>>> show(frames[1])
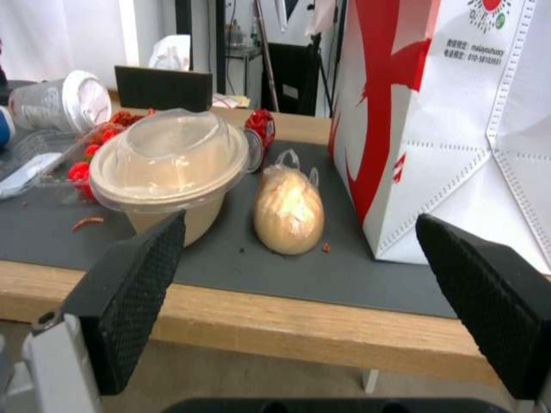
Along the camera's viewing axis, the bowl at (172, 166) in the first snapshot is 25.0 cm out.
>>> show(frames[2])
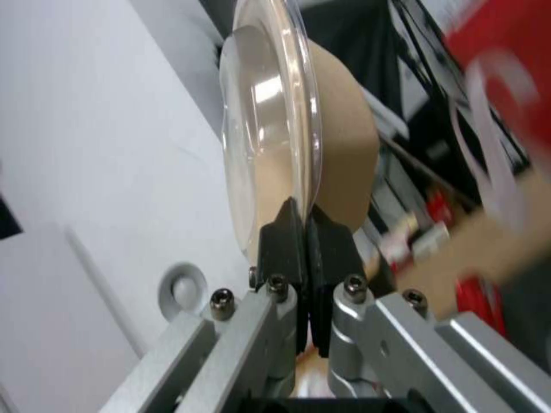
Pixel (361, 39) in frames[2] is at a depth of 117.5 cm.
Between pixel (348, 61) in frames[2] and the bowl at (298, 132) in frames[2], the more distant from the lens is pixel (348, 61) in frames[2].
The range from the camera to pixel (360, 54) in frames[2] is 117.6 cm.
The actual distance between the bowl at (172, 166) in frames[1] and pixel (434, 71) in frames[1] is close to 23.0 cm.
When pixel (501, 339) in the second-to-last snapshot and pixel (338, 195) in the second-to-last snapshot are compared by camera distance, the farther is pixel (338, 195) in the second-to-last snapshot.
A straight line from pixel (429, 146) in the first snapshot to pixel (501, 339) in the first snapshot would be 19.7 cm long.
